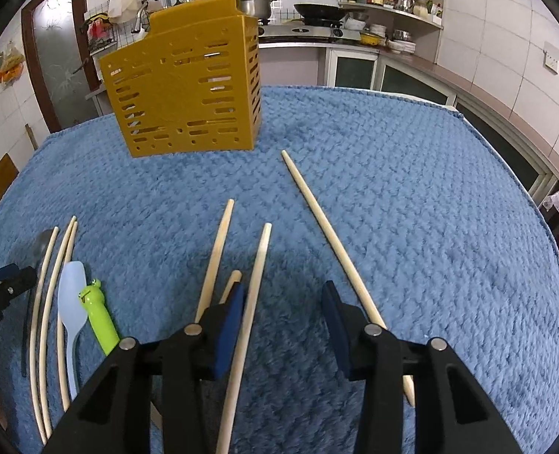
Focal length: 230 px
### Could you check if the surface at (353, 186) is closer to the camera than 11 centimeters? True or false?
false

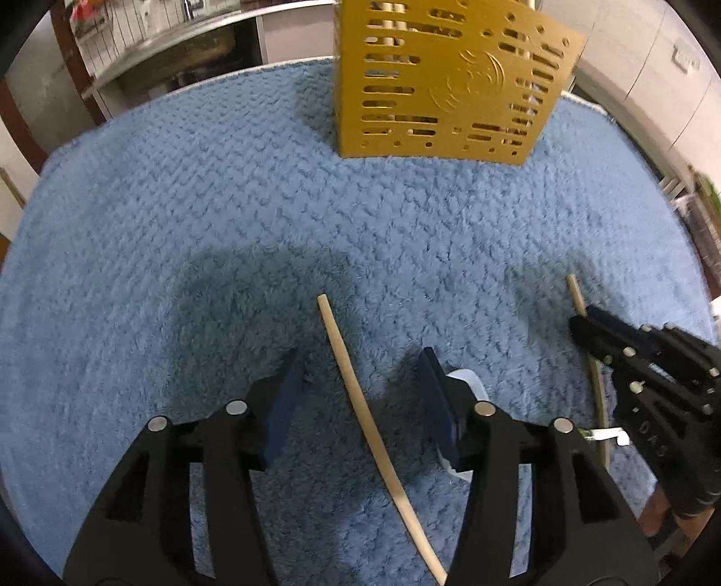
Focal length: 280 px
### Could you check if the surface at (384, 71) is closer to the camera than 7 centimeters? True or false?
false

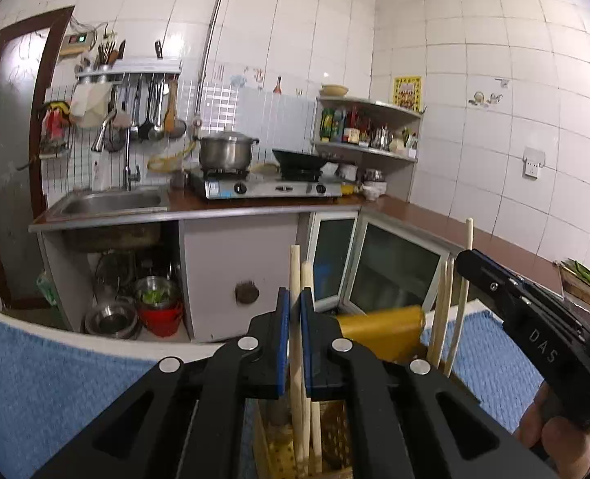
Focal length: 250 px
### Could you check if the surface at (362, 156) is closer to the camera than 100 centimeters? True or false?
false

